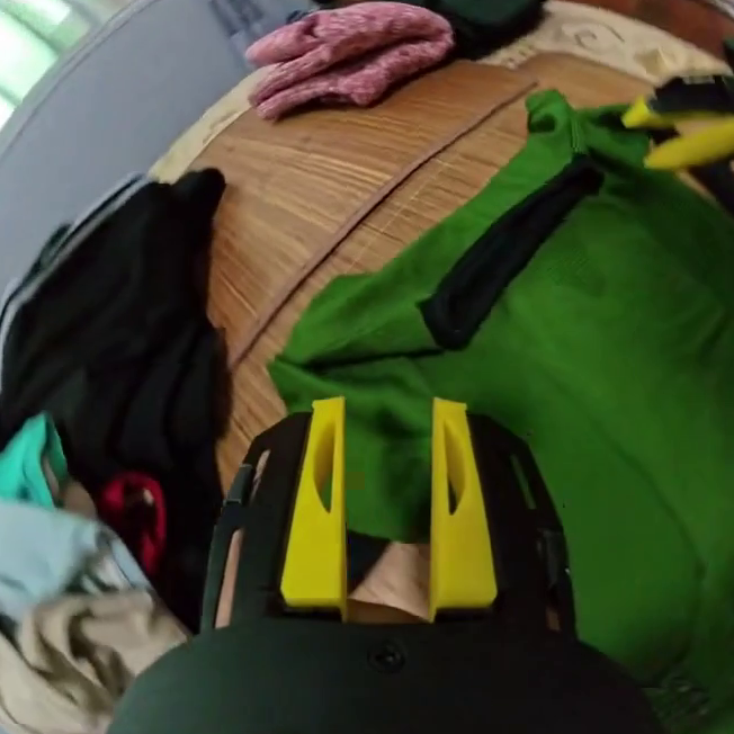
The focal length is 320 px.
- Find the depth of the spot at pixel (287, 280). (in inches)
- About 13.3 inches.
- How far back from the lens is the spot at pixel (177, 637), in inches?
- About 6.3 inches.
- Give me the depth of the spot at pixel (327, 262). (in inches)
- About 12.8 inches.
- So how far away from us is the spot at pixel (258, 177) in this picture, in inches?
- About 17.4 inches.
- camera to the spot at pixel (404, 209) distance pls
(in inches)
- About 12.4 inches.
